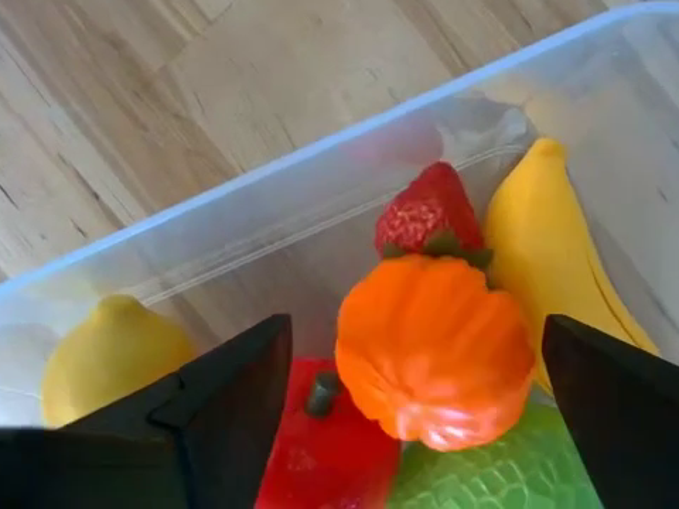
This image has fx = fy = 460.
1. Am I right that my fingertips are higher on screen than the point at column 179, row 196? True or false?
False.
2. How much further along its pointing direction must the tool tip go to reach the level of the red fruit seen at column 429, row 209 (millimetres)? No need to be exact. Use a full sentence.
The approach depth from the fingertips to the red fruit seen at column 429, row 209 is about 19 millimetres.
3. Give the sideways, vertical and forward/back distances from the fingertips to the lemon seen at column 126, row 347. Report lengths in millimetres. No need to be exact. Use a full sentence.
Using the gripper's own axes, the move from the fingertips to the lemon seen at column 126, row 347 is 84 millimetres to the left, 12 millimetres down and 15 millimetres forward.
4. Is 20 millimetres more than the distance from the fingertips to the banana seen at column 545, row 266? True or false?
false
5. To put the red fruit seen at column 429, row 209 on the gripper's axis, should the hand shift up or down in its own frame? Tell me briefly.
Go up.
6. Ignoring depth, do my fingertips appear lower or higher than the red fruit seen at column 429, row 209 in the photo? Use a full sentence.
In the photo, the fingertips appear lower than the red fruit seen at column 429, row 209.
